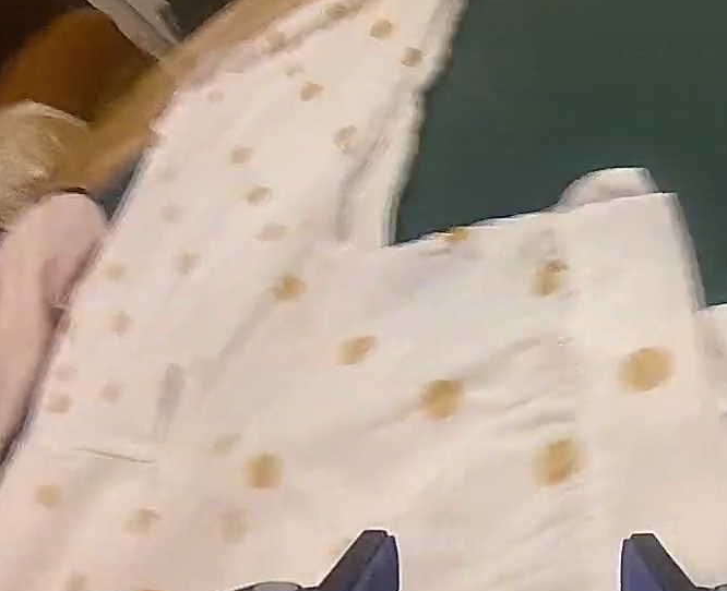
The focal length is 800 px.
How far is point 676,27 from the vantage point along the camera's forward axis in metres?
0.315

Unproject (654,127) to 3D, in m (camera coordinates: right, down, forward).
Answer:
(0.107, -0.065, 0.289)

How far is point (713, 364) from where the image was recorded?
204 mm

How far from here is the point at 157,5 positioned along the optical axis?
2244 millimetres

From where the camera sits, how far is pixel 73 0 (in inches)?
88.57

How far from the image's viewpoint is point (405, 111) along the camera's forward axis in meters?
0.397

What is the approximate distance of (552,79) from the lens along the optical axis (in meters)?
0.351

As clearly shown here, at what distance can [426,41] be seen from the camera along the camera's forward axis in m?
0.427

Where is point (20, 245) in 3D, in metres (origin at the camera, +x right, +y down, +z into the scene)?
(-0.270, -0.044, 0.600)

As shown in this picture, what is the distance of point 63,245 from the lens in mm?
580

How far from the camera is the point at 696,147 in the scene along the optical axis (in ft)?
0.881
